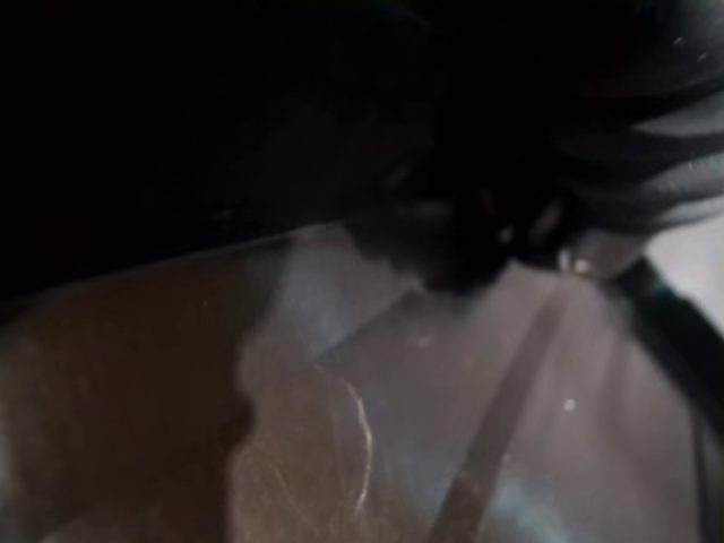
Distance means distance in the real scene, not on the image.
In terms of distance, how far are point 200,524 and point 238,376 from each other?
0.022 m

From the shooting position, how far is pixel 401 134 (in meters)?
0.088

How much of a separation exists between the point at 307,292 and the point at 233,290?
17 millimetres

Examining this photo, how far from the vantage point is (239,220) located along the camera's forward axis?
74 mm

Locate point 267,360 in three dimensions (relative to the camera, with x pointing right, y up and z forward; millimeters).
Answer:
(-21, -16, 68)

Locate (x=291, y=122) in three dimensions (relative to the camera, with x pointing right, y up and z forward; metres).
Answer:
(-0.017, 0.033, 0.071)

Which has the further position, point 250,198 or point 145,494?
point 250,198

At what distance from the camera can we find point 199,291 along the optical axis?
0.065m

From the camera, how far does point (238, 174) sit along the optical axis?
0.070m

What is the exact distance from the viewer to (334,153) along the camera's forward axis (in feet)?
0.272

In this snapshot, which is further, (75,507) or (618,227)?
(618,227)

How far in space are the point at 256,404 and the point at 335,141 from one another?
0.195 feet

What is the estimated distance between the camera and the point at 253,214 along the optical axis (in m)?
0.076

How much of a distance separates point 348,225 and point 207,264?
0.042 metres

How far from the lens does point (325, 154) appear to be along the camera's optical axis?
0.266 feet

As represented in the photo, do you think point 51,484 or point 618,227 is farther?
point 618,227

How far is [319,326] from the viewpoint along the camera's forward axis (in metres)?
0.080

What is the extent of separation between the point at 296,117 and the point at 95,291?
0.159 ft

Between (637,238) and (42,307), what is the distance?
11.8cm

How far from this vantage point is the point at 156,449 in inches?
1.94

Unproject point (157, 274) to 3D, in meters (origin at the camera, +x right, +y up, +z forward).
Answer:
(-0.039, 0.001, 0.062)
